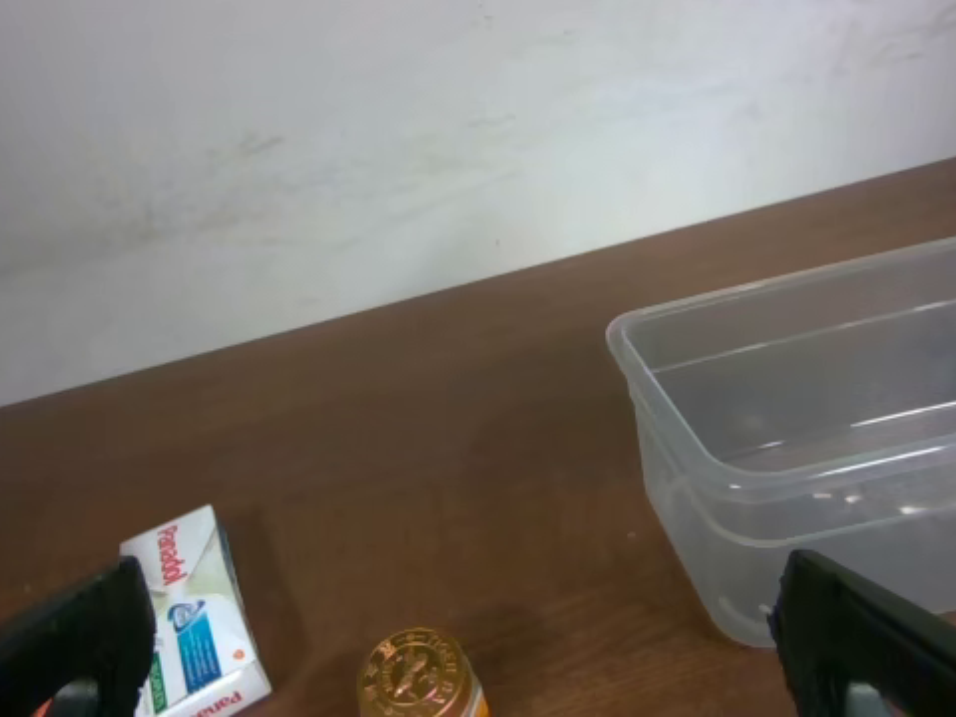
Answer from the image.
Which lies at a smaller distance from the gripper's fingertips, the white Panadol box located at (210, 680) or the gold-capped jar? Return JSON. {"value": "gold-capped jar"}
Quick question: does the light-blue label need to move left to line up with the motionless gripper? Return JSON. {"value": false}
